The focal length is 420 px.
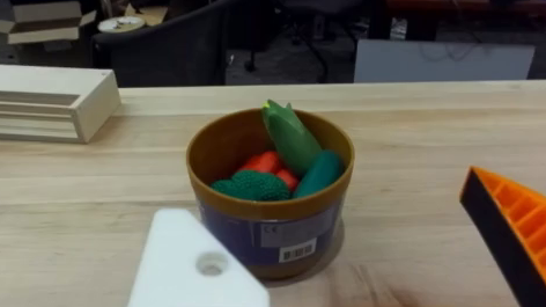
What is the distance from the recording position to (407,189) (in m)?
0.458

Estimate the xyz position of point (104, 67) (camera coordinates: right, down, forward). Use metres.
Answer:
(-0.375, -0.190, 0.937)

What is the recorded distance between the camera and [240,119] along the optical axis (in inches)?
15.57

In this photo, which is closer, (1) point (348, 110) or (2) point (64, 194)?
(2) point (64, 194)

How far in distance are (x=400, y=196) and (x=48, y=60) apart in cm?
293.1

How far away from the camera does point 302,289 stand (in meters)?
0.352

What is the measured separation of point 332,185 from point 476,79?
4.768 ft

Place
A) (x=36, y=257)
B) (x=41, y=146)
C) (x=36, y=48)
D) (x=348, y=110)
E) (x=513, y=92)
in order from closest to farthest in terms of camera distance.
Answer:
(x=36, y=257) < (x=41, y=146) < (x=348, y=110) < (x=513, y=92) < (x=36, y=48)

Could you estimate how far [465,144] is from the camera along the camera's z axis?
529 millimetres

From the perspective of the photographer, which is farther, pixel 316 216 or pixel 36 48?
pixel 36 48

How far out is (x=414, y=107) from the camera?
1.986 ft

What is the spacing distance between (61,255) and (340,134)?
27.6cm

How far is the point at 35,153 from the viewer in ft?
1.708

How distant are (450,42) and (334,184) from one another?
55.70 inches

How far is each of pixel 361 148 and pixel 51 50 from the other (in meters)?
2.811

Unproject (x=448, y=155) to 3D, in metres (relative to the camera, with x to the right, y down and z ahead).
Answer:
(0.210, 0.003, 0.508)

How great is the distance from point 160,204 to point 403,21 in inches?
56.38

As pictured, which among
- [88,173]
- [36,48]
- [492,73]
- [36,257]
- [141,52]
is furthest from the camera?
[36,48]

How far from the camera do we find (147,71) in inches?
39.69

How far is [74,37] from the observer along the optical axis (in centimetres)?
268.3

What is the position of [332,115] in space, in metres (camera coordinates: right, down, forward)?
(0.083, -0.053, 0.589)

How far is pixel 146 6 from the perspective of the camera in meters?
2.993

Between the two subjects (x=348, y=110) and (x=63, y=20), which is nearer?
(x=348, y=110)
